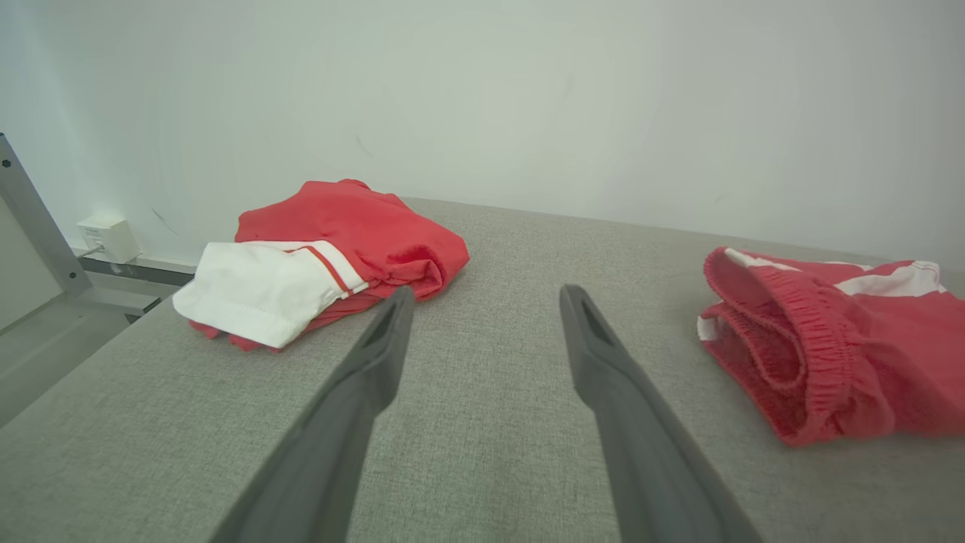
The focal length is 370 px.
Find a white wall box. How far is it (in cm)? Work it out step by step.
Location: (109, 235)
Edge pixels: (97, 214), (121, 263)
Size in pixels = √((121 − 97)² + (263 − 214)²) = 55 px
Actual size ≈ 11.1 cm
Distance = focal length × actual size ÷ size in pixels = 370 × 11.1 ÷ 55 = 74.7 cm
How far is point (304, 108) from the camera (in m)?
0.580
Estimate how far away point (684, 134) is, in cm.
53.1
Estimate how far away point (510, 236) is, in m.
0.372
